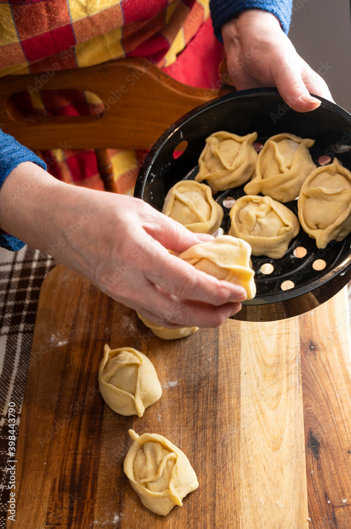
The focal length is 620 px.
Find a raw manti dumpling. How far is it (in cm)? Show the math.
Pixel: (158, 472)
Endpoints: (131, 429), (179, 505)
Size in pixels = √((179 - 131)² + (505 - 429)²) = 90 px
Physical size ≈ 6.8 cm
Distance = focal length × physical size / size in pixels = 620 × 6.8 / 90 = 46.8 cm
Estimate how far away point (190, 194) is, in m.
0.509
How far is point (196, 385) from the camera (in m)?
0.502
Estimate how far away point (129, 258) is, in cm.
37.2
